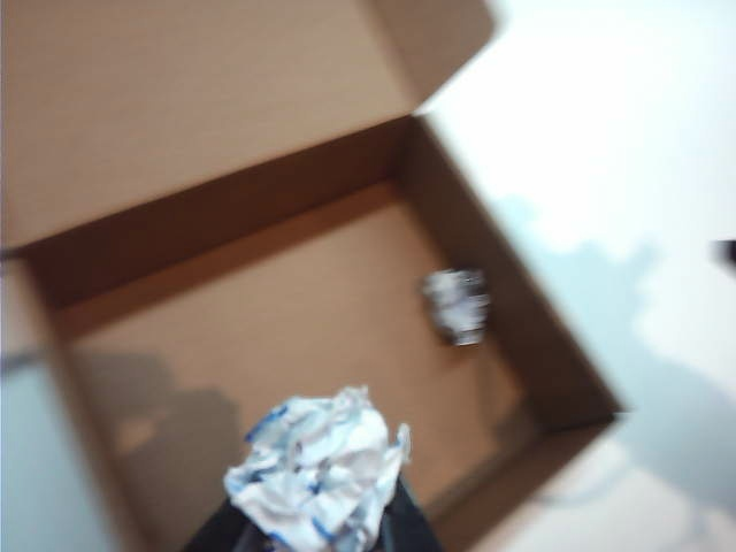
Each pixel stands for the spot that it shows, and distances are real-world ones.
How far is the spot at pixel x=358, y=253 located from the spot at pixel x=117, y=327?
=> about 13.0 centimeters
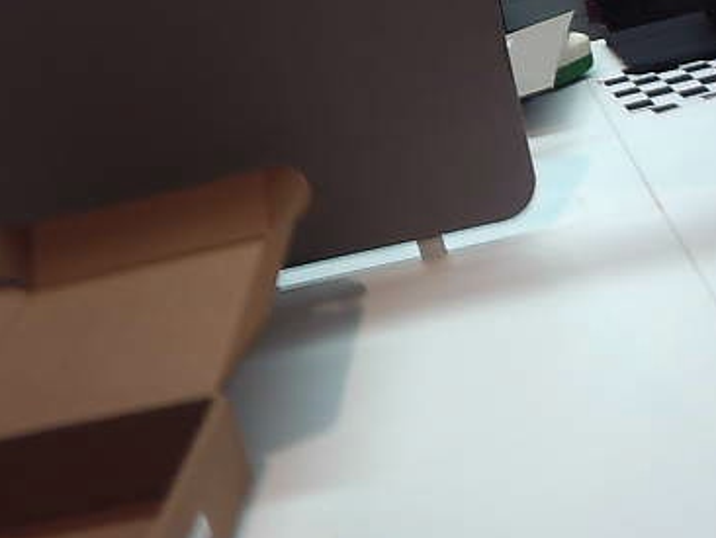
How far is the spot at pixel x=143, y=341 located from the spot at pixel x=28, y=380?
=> about 7.8 centimeters
